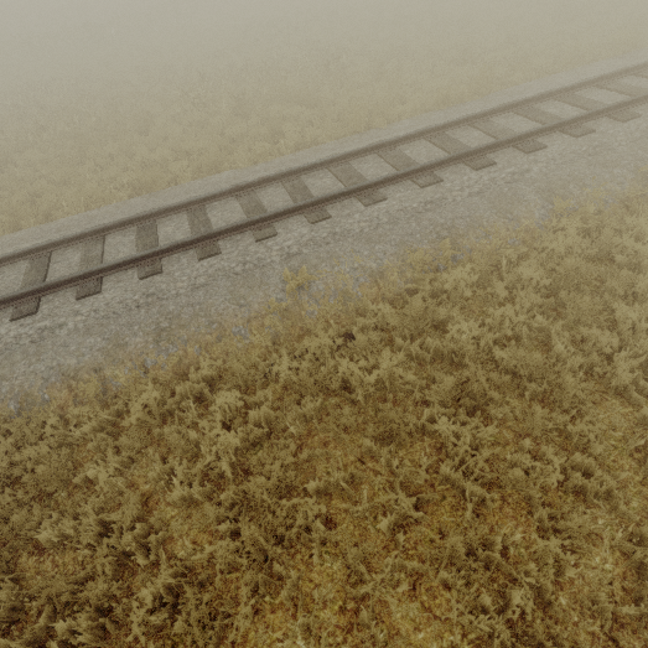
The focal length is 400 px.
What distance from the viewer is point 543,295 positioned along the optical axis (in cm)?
624

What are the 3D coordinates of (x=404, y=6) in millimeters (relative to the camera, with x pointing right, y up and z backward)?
(4471, 17641, -22175)

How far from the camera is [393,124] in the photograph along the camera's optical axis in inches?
427

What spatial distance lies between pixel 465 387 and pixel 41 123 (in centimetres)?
1872

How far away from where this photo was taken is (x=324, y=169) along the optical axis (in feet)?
29.7

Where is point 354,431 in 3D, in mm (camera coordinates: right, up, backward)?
(403, -1413, -5186)

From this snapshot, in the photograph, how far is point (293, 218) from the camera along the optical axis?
7.73 meters

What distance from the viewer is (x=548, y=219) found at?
23.6ft

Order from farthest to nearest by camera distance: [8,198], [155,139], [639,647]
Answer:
[155,139], [8,198], [639,647]

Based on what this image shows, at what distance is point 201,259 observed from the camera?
715 centimetres

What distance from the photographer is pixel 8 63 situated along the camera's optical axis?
27.0m

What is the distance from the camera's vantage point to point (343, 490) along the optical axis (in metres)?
4.69

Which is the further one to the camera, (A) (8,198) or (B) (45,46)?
(B) (45,46)

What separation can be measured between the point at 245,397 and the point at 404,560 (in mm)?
2715

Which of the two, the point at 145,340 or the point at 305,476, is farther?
the point at 145,340

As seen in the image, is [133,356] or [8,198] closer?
[133,356]

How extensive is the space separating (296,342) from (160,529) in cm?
311

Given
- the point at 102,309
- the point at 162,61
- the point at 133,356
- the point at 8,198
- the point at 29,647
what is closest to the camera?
the point at 29,647

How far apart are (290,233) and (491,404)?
4552 mm

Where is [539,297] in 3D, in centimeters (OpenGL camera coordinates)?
(316, 38, -584)

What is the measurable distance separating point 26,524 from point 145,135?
1308 centimetres

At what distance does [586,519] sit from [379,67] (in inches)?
647

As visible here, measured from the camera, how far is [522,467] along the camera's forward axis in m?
4.41
